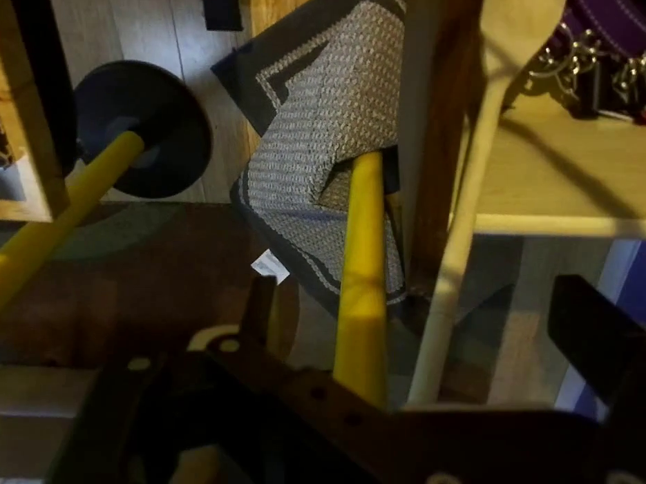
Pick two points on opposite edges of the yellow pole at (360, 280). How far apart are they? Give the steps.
Physical size: about 5.7 cm
Endpoints: (342, 280), (384, 280)
Apparent size = 384 - 342 = 42 px
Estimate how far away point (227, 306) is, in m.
1.58
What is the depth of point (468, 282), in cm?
142.9
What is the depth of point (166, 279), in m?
1.55
